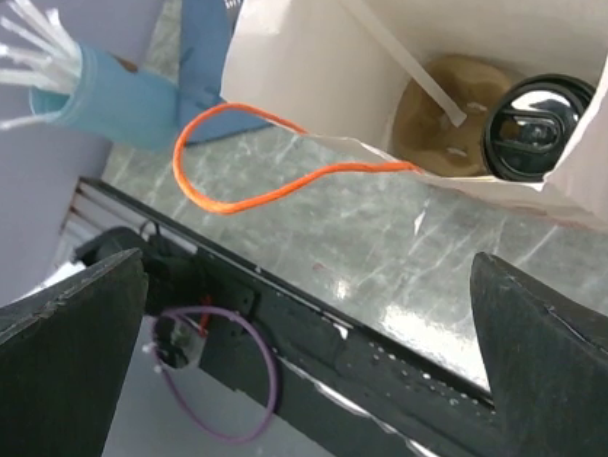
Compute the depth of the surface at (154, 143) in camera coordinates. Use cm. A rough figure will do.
Roughly 78cm.

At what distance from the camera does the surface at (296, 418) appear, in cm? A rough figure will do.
Roughly 61cm.

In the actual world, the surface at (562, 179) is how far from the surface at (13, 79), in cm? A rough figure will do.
Roughly 65cm.

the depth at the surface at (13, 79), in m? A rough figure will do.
Roughly 0.68m.

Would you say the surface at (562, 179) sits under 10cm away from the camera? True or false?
False.

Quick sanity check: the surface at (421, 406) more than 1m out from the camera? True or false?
False.

